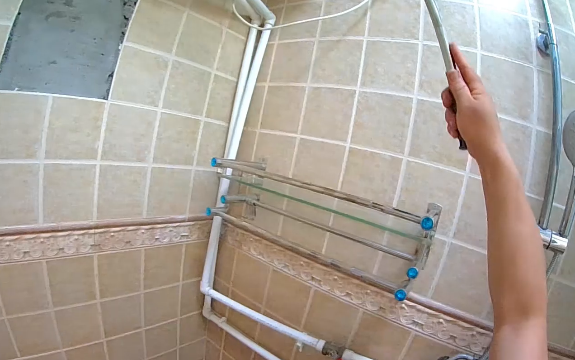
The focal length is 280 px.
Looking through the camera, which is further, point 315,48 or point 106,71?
point 315,48

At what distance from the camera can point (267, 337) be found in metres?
0.80

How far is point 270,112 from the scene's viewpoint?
826 millimetres

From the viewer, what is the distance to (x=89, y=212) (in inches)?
22.09

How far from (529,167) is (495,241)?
0.34 meters

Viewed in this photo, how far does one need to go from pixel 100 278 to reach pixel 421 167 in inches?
34.40

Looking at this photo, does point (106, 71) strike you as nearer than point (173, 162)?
Yes

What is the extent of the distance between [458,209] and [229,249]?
2.337ft

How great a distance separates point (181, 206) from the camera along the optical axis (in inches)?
30.78

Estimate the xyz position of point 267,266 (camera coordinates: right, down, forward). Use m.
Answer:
(-0.060, 0.263, 0.812)

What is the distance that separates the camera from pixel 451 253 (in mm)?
530

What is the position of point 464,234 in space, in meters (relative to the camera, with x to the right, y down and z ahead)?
(0.395, 0.107, 0.515)

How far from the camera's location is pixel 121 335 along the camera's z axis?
65.3cm

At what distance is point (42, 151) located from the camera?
0.43 meters

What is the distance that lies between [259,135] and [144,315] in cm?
68.8

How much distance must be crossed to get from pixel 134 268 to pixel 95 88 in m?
0.51

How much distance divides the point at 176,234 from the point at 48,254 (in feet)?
1.32

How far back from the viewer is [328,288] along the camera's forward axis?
2.282 feet

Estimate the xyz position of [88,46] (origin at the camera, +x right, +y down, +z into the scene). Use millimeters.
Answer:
(-450, -331, 466)

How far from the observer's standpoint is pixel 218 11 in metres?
0.71
